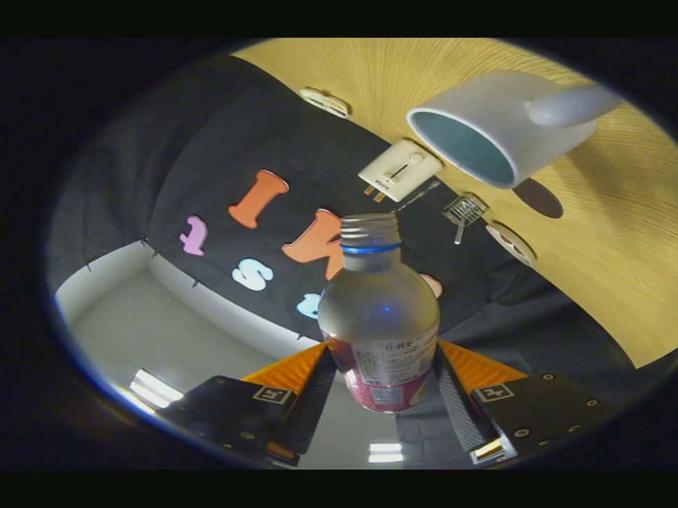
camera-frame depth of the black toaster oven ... Black toaster oven not visible.
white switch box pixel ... column 400, row 169
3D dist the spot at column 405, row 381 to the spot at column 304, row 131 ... 81.9 cm.
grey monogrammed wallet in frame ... No.
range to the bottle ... 9.3 cm.
